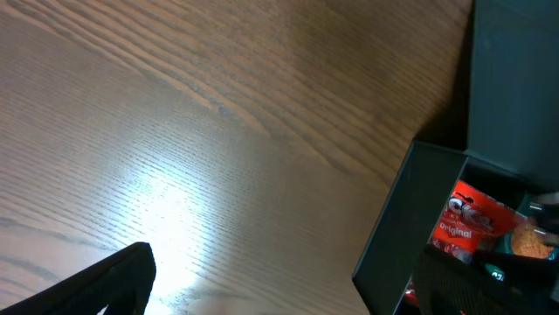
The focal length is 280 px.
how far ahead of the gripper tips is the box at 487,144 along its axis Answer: 15.4 centimeters.
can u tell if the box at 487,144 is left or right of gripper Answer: Right.
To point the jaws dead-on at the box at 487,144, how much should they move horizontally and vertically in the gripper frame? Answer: Right 18.0 centimeters; down 2.5 centimeters.
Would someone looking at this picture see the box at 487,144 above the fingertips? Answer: Yes.
